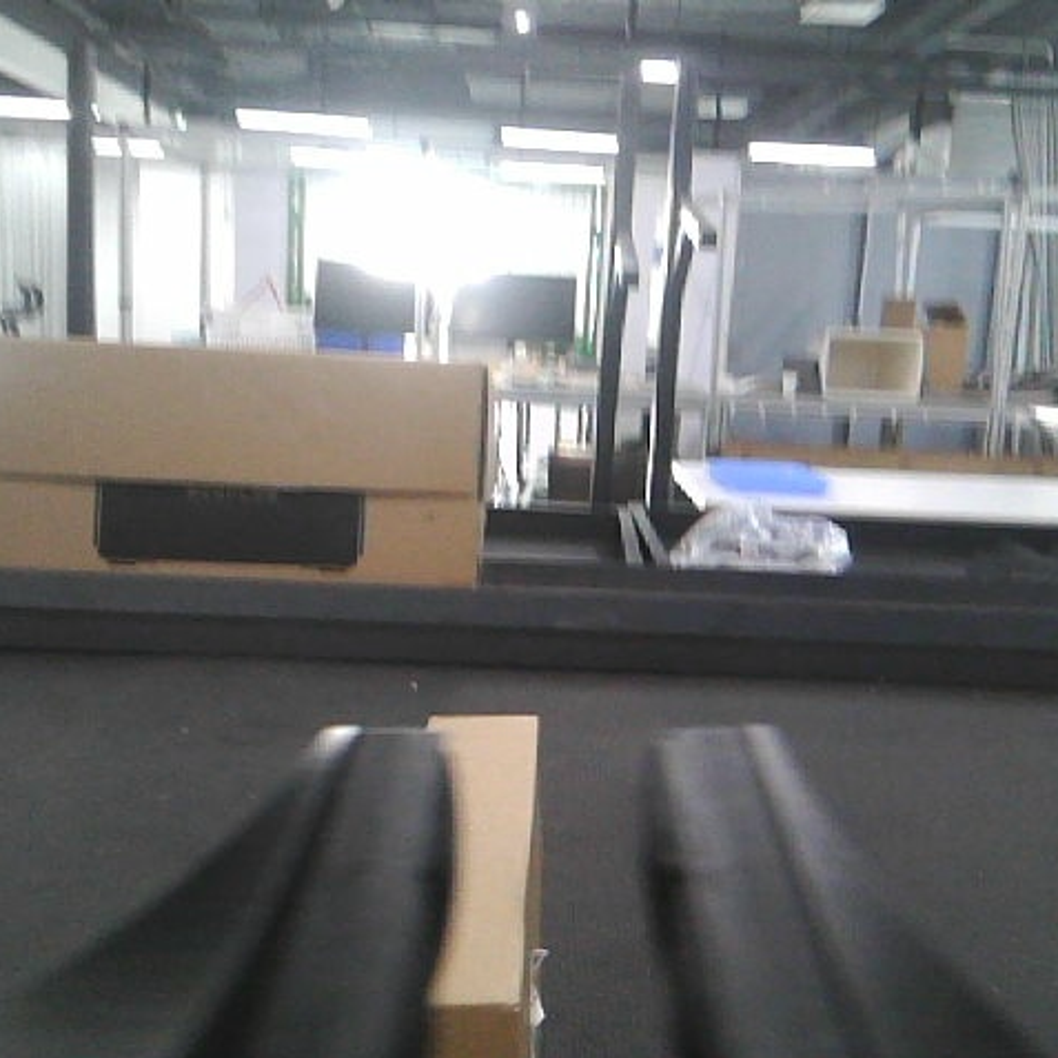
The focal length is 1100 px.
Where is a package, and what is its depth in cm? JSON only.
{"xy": [125, 455], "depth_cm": 102.9}
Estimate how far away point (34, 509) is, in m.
1.03
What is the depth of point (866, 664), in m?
1.07
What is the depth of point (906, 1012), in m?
0.07
